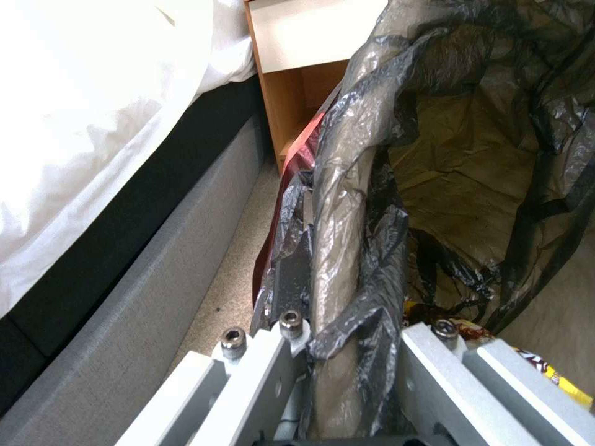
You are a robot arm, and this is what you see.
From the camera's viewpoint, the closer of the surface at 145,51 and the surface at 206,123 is the surface at 145,51.
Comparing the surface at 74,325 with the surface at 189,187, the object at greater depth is the surface at 189,187.
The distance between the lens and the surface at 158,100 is 0.457 m.
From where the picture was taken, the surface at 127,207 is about 0.482 m away.
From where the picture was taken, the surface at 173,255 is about 0.568 m away.
